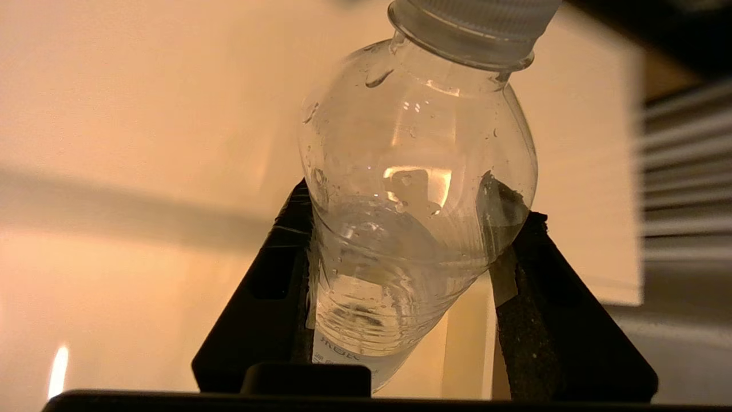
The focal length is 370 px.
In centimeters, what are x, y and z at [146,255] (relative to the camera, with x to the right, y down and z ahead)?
(-18.8, 4.1, 31.0)

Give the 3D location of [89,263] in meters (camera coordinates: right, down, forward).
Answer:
(-0.225, 0.045, 0.295)

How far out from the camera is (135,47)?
205mm

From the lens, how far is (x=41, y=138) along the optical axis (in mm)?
185

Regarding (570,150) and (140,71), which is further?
(570,150)

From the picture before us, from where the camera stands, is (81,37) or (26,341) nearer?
(81,37)

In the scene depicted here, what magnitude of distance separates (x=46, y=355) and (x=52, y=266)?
6.8cm

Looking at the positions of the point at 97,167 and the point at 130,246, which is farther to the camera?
the point at 130,246

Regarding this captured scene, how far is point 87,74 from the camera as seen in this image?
0.195 metres

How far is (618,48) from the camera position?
38.7 cm

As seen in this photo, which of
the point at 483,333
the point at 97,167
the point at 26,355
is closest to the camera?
the point at 97,167

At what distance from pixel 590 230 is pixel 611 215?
3.4 cm

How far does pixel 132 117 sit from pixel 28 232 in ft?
0.545

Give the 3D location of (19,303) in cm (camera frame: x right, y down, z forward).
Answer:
(-26.5, 7.3, 27.7)

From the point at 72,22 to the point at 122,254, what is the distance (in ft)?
0.595

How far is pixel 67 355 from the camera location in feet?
0.934

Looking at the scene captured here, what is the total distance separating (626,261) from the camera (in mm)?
360

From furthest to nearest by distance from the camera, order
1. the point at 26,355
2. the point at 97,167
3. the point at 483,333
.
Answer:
the point at 483,333
the point at 26,355
the point at 97,167

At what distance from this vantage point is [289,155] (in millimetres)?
236

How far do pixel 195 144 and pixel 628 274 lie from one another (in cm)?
40.0

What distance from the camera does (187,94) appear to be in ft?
0.704

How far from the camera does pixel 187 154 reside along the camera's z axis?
21.2cm

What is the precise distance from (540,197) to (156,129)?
0.296m
